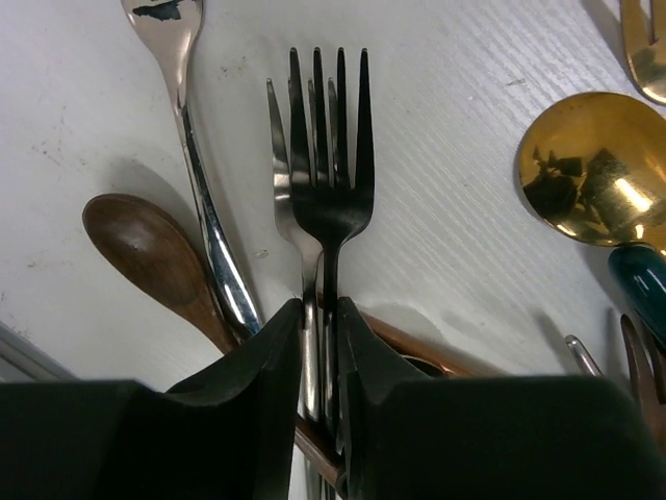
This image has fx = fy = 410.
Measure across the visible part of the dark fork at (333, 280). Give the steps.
Actual span ≈ 12.8 cm
Edge pixels: (331, 79), (335, 436)
Span in the image = √((335 - 331)² + (436 - 79)²) = 357 px
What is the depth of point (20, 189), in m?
0.156
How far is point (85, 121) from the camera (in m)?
0.141
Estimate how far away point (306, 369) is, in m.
0.154
